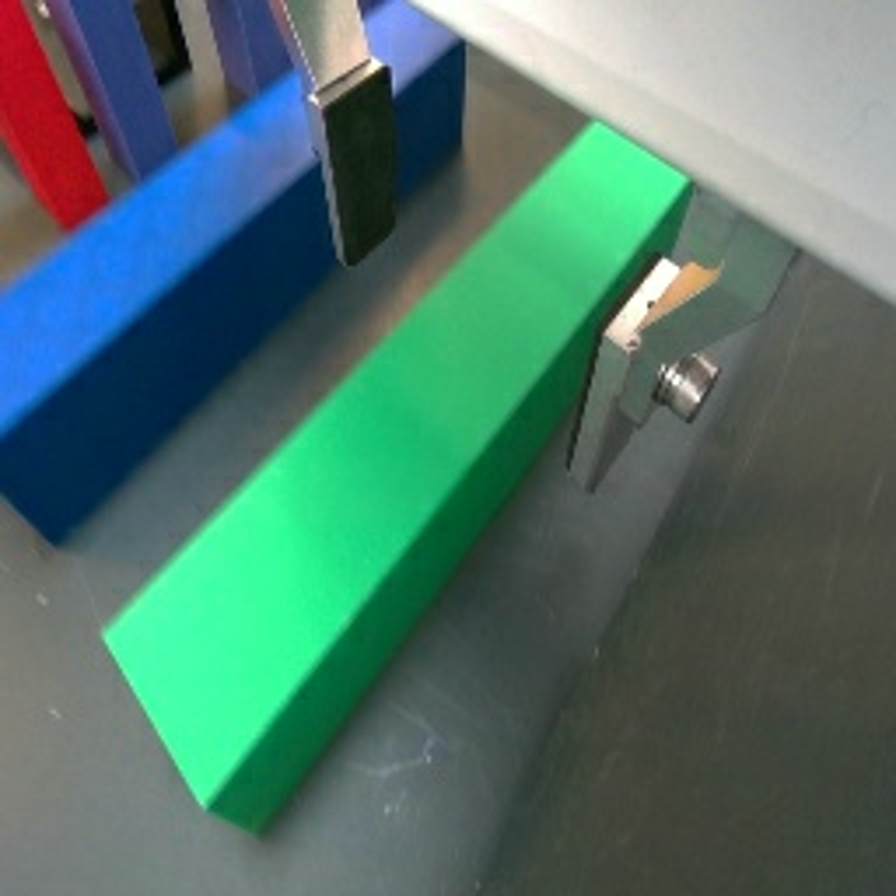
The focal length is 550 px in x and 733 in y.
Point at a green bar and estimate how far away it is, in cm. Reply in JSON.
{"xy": [246, 656], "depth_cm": 11.4}
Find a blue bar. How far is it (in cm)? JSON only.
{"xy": [124, 330], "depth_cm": 15.1}
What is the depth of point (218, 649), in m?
0.114
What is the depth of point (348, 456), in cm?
13.3
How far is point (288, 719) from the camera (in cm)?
11.4
